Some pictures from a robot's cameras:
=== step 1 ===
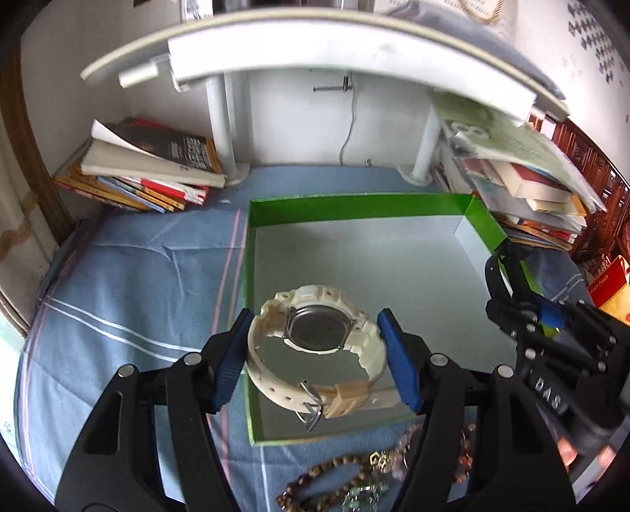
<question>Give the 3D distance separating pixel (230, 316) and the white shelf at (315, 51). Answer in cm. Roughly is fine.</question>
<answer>23 centimetres</answer>
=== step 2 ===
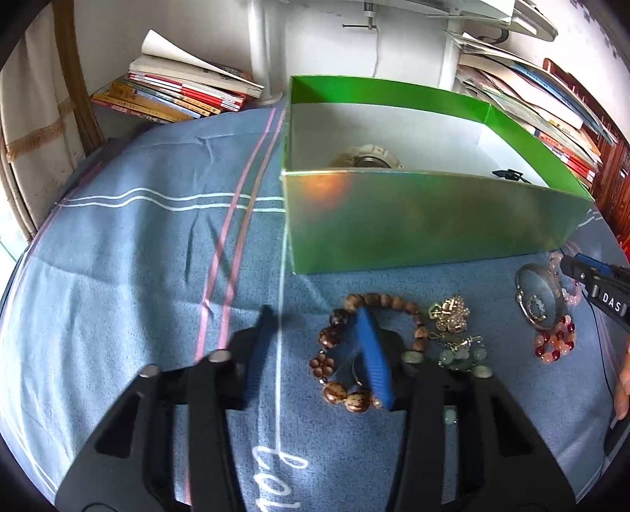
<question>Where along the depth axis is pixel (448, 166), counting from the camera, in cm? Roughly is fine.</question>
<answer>23 centimetres</answer>
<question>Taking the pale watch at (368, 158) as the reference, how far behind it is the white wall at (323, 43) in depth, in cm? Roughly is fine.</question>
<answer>17 centimetres</answer>
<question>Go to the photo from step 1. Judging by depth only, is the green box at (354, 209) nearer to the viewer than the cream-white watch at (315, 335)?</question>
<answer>No</answer>
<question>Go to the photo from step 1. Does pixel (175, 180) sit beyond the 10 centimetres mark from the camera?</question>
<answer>Yes</answer>
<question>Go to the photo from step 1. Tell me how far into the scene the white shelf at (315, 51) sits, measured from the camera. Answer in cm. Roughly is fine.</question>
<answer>9 centimetres</answer>
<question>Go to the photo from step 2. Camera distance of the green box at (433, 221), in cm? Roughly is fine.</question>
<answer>11 centimetres</answer>
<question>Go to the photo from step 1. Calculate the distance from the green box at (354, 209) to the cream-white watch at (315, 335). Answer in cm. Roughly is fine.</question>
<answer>17 centimetres</answer>
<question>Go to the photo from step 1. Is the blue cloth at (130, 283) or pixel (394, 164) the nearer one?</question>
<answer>The blue cloth at (130, 283)</answer>
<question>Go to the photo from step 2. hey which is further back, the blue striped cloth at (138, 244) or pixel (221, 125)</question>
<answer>Pixel (221, 125)</answer>
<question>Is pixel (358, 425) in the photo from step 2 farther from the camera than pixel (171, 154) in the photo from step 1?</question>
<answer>No</answer>
